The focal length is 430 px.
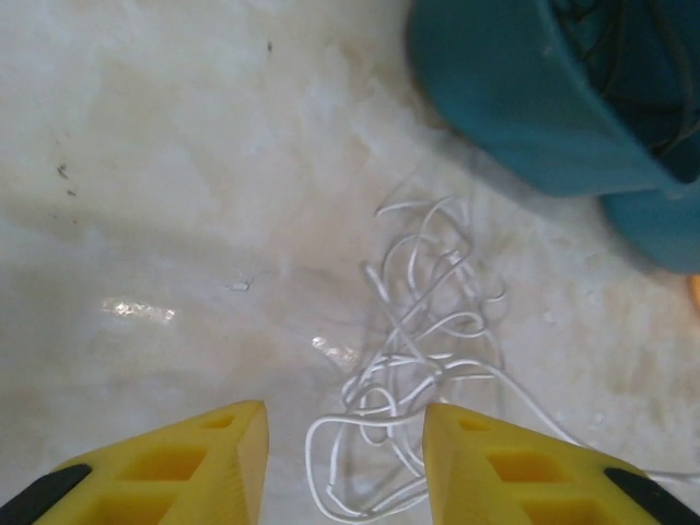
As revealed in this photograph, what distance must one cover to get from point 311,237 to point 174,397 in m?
0.068

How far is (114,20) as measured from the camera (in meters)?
0.122

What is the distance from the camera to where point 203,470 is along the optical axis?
63 millimetres

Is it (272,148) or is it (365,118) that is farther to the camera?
(365,118)

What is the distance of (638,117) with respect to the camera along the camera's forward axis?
0.780ft

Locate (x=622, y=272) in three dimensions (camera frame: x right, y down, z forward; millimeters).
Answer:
(192, 5, 293)

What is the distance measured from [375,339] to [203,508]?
0.117m

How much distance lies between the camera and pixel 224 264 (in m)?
0.136

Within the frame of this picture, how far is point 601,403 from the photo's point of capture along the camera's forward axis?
264mm

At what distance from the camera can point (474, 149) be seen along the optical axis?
8.26 inches

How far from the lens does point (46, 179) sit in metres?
0.110

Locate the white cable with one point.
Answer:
[421,350]

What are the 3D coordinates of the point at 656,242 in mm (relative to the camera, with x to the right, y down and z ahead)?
(198, -15, 269)

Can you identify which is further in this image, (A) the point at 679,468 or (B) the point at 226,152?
(A) the point at 679,468

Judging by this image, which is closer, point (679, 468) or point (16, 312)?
point (16, 312)

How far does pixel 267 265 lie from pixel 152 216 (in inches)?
1.52

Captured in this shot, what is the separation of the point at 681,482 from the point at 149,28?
442mm

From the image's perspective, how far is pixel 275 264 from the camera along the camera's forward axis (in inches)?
5.73
